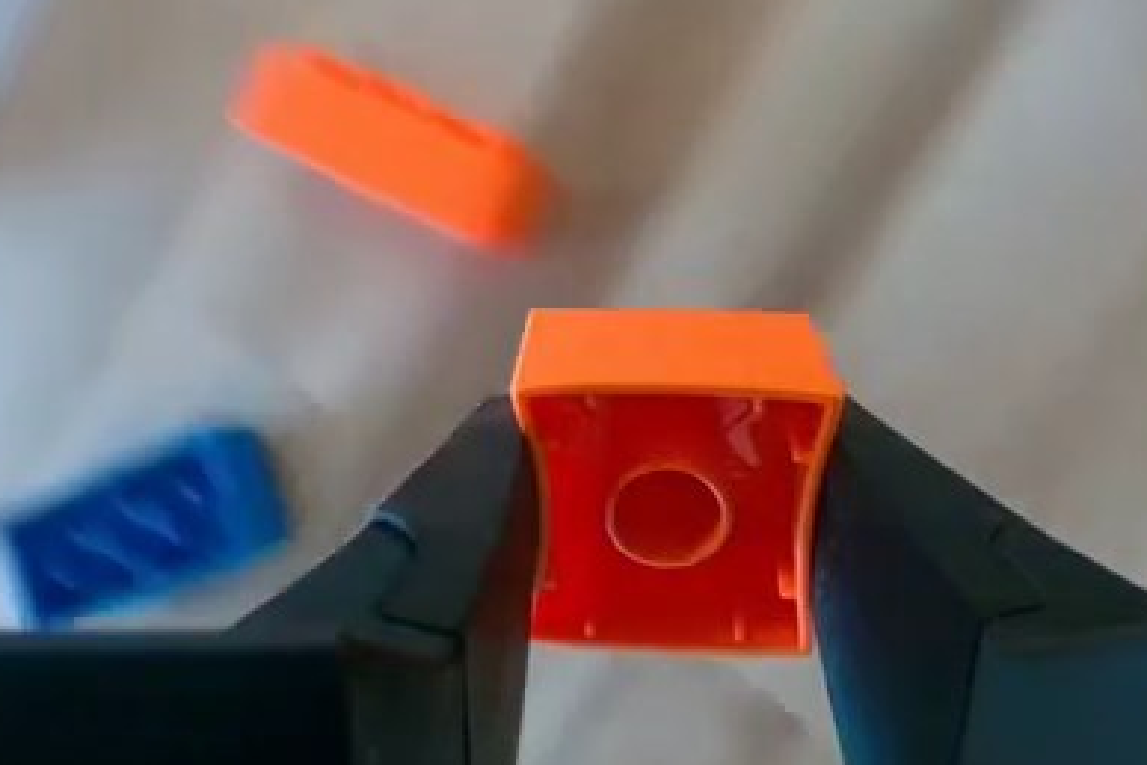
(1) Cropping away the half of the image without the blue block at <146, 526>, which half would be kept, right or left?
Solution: Left.
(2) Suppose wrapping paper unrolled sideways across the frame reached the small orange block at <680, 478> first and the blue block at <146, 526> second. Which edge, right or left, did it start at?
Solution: Right.
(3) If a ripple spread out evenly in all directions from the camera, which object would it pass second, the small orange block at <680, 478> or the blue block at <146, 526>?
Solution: The blue block.
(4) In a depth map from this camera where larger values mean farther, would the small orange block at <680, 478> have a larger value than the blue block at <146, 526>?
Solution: No.
